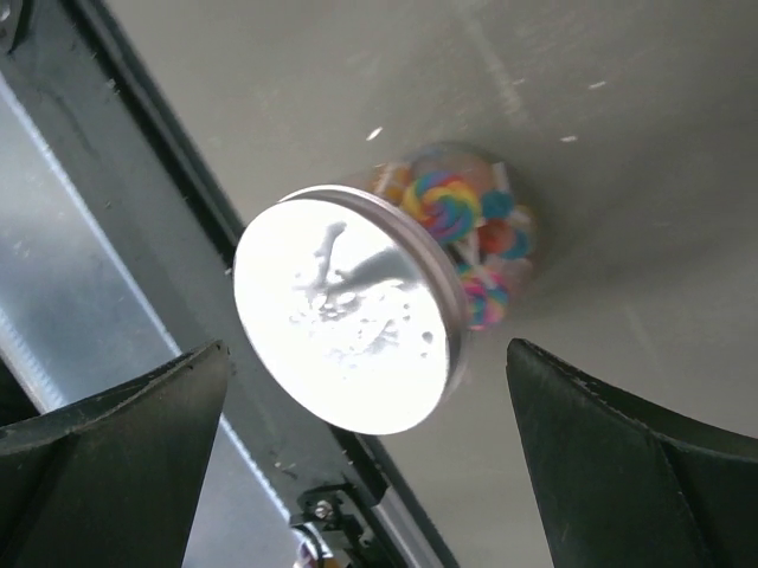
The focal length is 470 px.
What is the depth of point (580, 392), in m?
0.099
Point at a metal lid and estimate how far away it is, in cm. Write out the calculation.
Position in the image: (351, 298)
Edges: (260, 215), (442, 397)
Size in the image = √((442 - 260)² + (397 - 215)²) = 257 px
True size ≈ 7.5 cm
Depth = focal length × true size / size in the image = 470 × 7.5 / 257 = 13.7 cm
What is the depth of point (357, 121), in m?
0.227
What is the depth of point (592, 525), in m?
0.091
